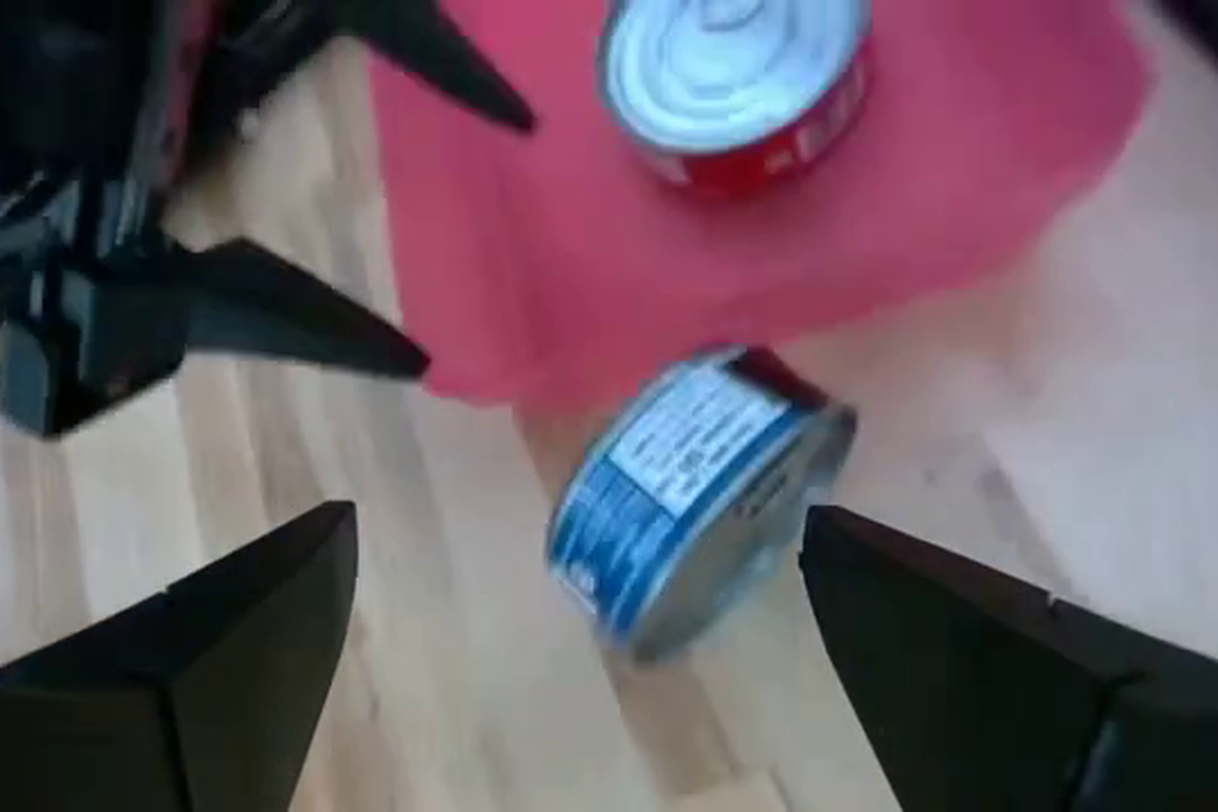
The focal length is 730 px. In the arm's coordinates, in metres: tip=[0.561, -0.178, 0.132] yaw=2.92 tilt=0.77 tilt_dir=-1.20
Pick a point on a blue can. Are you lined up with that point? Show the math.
Blue can: pixel (693, 497)
Where the gripper would land if it went straight down: (682, 551)
Error right in the picture ≈ 0.004 m
Error up in the picture ≈ 0.011 m
Picture right, in the arm's axes = (cos(yaw), sin(yaw)) = (cos(2.92), sin(2.92)) = (-0.976, 0.220)
Picture up, in the arm's axes = (-sin(yaw), cos(yaw)) = (-0.220, -0.976)
Move = error right * picture right + error up * picture up = 0.004 * (-0.976, 0.220) + 0.011 * (-0.220, -0.976) = (-0.006, -0.010) m
New position = tip + move = (0.561, -0.178) + (-0.006, -0.010) = (0.555, -0.188) m
Distance to move = sqrt((-0.006)^2 + (-0.010)^2) = 0.012 m
Lined up (within 0.02 m)? 0.012 < 0.02, so yes
